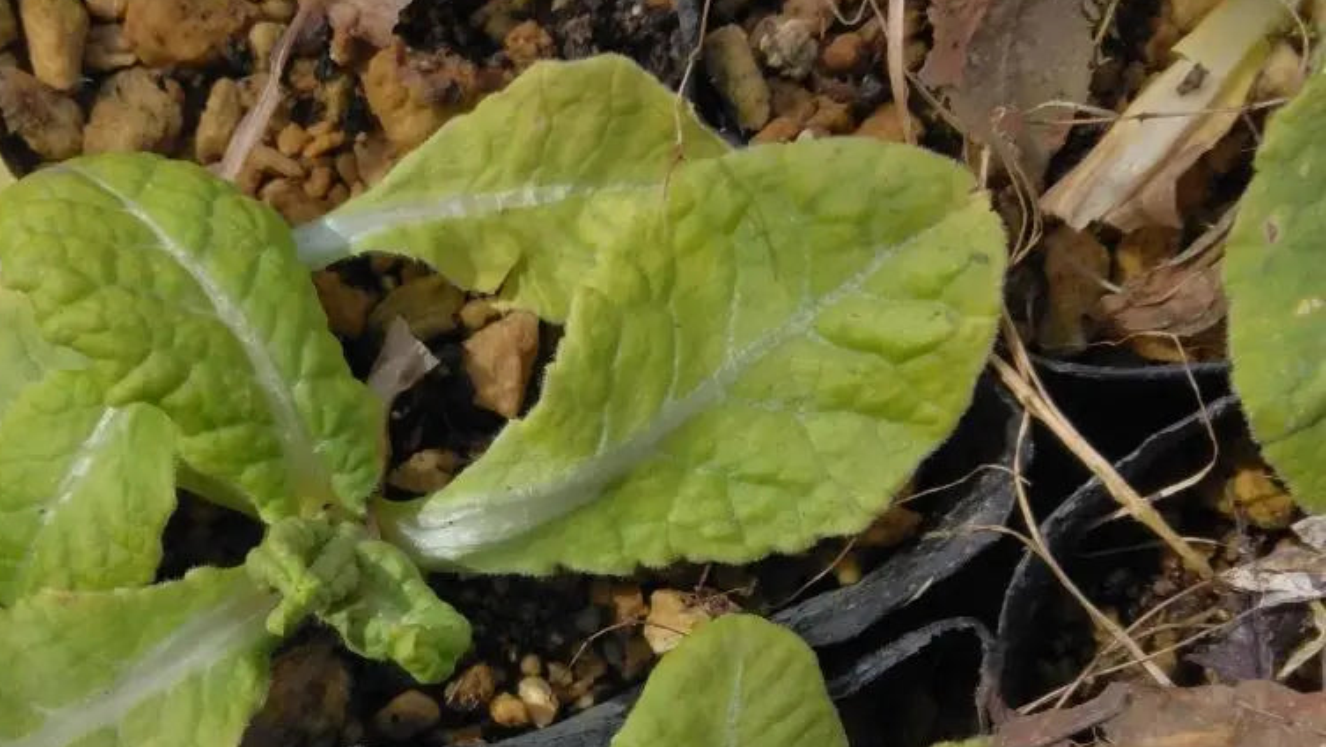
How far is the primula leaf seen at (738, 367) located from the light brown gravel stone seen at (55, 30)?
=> 6.0 cm.
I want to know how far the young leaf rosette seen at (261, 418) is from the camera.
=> 18.9 cm.
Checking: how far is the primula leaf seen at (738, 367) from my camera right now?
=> 19.2 cm.
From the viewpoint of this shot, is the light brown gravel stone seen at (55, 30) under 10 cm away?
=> No.
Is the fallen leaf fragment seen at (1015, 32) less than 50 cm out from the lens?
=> Yes.
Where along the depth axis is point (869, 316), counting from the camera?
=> 18.7 cm.
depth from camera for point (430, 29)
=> 20.7 cm.
